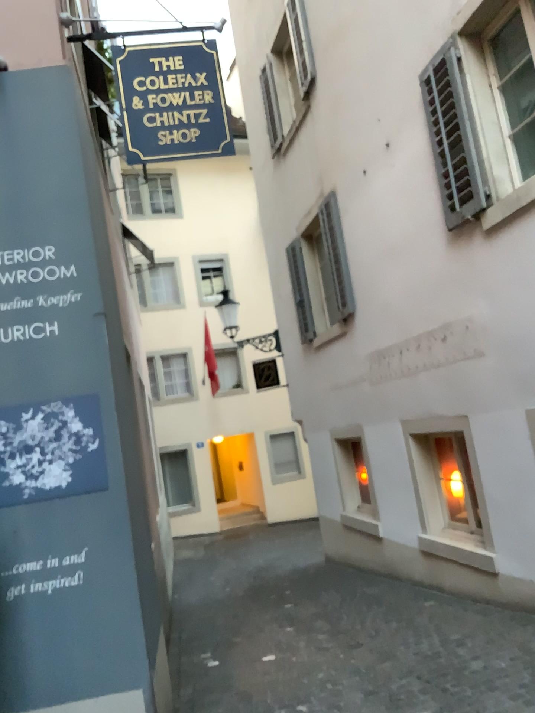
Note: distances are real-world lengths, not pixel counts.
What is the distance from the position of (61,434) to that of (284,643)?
2.91m

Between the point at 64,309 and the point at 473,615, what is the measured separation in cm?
402

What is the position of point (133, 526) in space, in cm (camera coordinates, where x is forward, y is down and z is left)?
(332, 99, 73)

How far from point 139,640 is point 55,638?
1.33 ft

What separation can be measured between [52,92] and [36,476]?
217 cm

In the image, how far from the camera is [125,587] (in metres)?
3.03

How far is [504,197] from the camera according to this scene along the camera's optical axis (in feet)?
14.3

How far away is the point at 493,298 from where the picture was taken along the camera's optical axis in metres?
4.55

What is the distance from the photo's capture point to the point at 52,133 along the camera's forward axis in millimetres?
3412

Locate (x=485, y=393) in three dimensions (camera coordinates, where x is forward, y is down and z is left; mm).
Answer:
(4809, 353, -1756)

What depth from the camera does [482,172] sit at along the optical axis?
4523 millimetres

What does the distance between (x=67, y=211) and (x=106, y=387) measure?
3.33 feet

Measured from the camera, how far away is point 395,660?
4137mm

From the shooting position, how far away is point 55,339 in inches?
127

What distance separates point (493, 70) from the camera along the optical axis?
447 cm

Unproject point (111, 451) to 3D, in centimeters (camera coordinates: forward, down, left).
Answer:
(314, 54, 81)

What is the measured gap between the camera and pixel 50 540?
9.97 ft
